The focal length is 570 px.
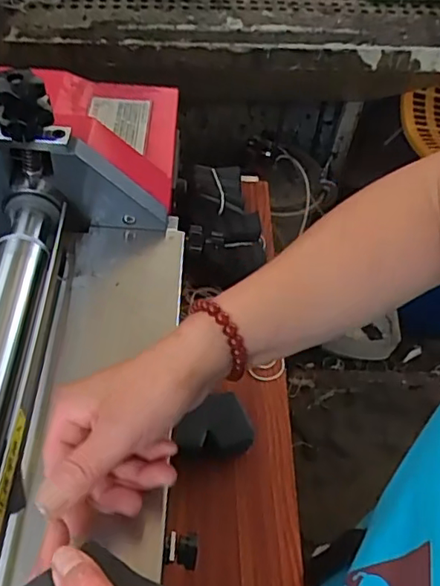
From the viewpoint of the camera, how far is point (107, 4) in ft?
3.103

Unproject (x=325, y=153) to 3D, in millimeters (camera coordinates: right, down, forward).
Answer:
(271, -362, 1513)

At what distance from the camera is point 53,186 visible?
0.482m

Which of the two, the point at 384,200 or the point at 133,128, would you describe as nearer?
the point at 384,200

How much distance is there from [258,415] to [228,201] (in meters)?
0.285

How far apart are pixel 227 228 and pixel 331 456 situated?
84.1 cm

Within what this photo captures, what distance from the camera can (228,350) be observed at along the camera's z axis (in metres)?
0.339

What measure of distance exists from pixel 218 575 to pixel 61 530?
0.927 ft

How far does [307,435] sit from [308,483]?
0.355 feet

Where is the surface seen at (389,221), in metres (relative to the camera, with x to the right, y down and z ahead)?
(0.106, -0.045, 0.372)

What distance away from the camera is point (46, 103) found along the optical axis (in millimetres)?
434

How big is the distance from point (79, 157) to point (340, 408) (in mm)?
1088

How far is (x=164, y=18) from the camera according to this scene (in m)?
0.938

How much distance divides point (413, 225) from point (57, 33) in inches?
29.25

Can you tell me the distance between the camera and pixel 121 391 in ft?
1.040

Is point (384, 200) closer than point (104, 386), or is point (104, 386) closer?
point (104, 386)

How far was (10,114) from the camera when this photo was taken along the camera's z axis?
0.412m

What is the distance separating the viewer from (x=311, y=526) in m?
1.273

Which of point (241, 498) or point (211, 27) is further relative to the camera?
point (211, 27)

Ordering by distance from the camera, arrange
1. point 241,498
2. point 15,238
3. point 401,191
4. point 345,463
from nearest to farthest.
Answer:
1. point 401,191
2. point 15,238
3. point 241,498
4. point 345,463

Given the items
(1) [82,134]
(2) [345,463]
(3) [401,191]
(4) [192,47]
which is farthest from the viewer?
(2) [345,463]

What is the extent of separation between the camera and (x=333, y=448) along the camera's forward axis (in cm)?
136.8

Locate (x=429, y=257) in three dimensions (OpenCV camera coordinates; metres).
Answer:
(0.133, -0.023, 0.379)
